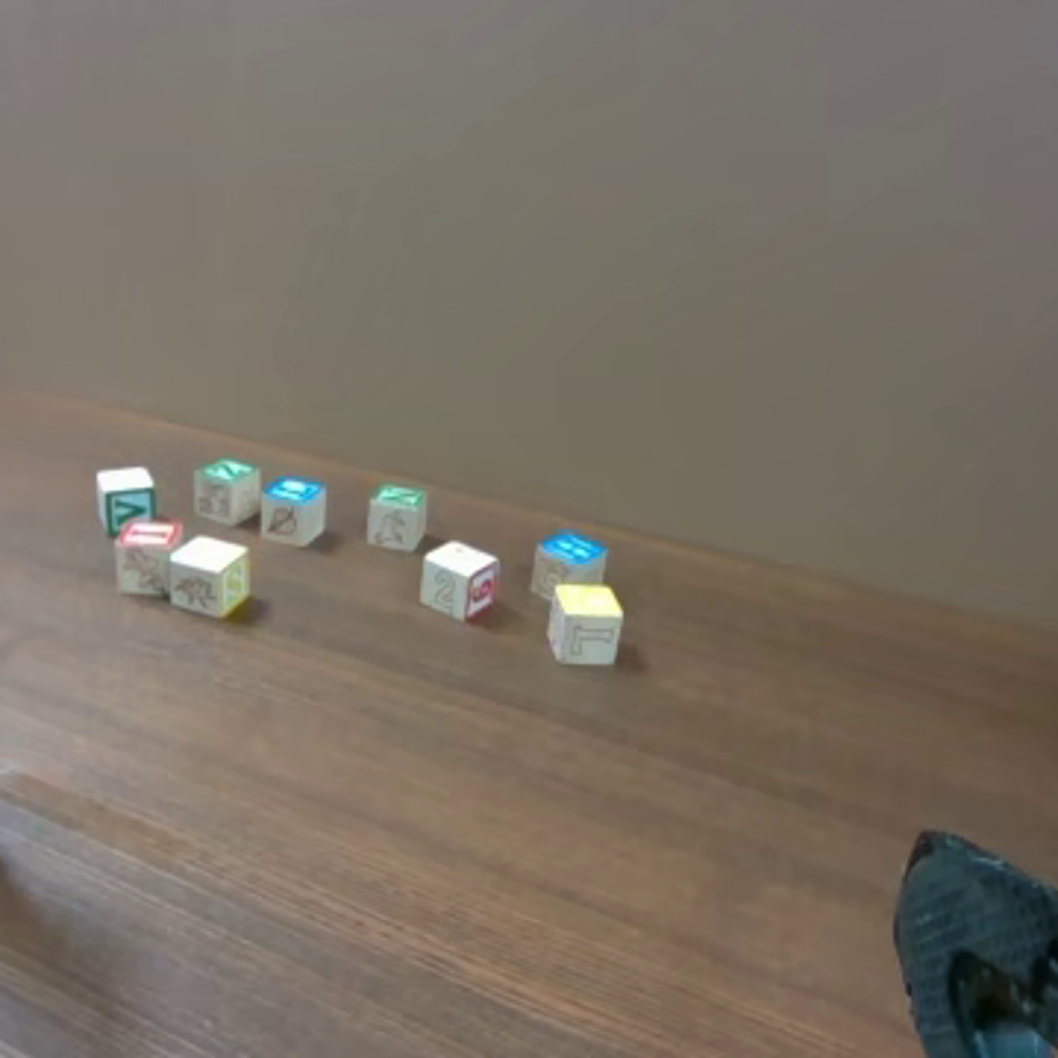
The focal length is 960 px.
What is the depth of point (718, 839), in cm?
38.0
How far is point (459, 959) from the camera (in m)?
0.316
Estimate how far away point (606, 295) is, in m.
0.600
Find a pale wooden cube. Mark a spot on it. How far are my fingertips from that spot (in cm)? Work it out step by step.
Where the fingertips would meet: at (438, 877), depth ≈ 9.5 cm
Pale wooden cube: at (210, 559), depth ≈ 49.3 cm
Forward = object depth - fingertip depth = 49.3 - 9.5 = 39.8 cm
Right of the fingertips ≈ -11.9 cm
Down from the fingertips ≈ -1.8 cm
Straight-line distance = sqrt(forward^2 + right^2 + down^2) = sqrt(39.8^2 + (-11.9)^2 + (-1.8)^2) = 41.6 cm
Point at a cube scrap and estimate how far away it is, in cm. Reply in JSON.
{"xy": [401, 504], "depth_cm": 58.0}
